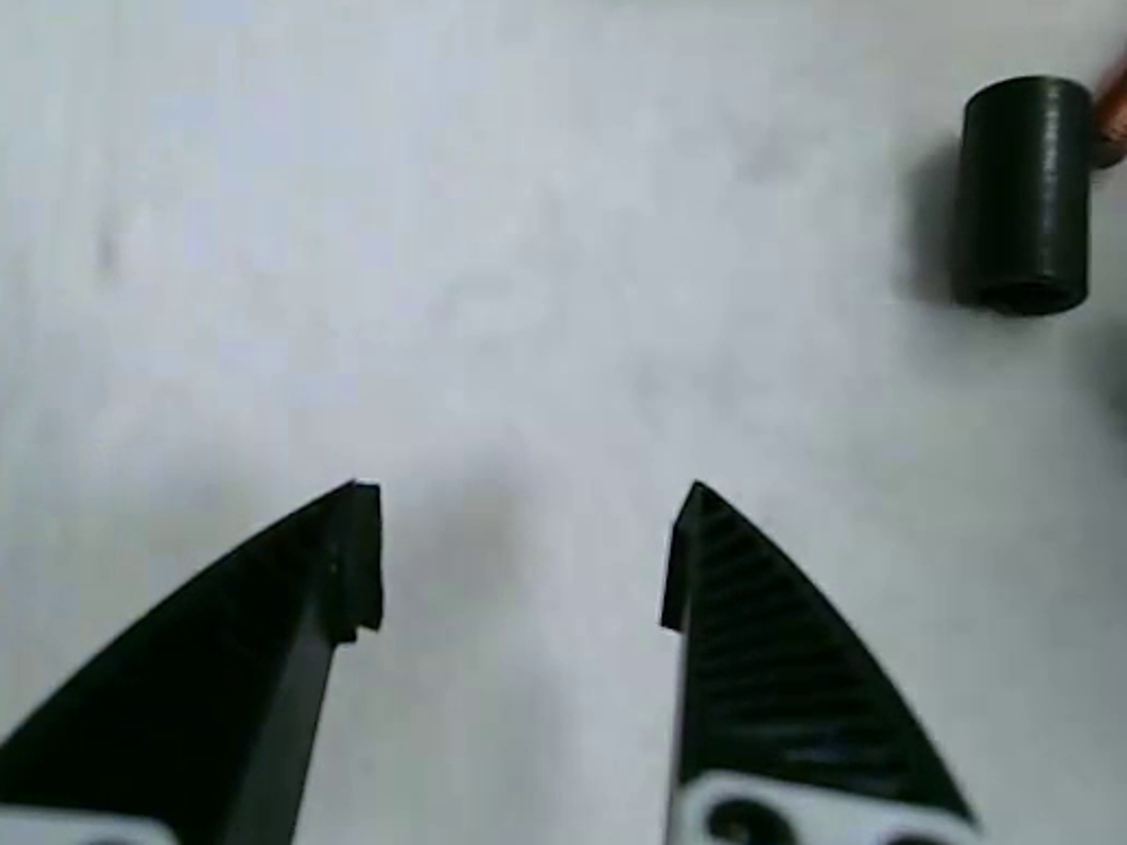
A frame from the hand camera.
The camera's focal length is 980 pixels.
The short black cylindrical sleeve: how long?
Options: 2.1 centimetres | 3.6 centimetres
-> 3.6 centimetres
